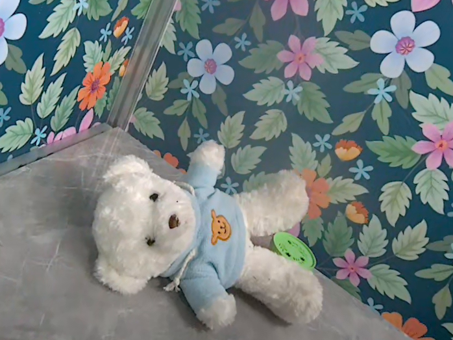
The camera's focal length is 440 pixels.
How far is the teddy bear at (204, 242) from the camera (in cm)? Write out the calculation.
Real size ~ 21.2 cm
Edges: (198, 147), (211, 328)
Size in pixels = sqrt((211 - 198)**2 + (328 - 147)**2) = 181 px
Distance from the camera = focal length * real size / size in pixels = 440 * 21.2 / 181 = 51.5 cm
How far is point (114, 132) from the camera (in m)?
0.79
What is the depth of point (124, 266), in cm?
49.1
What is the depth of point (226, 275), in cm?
53.3
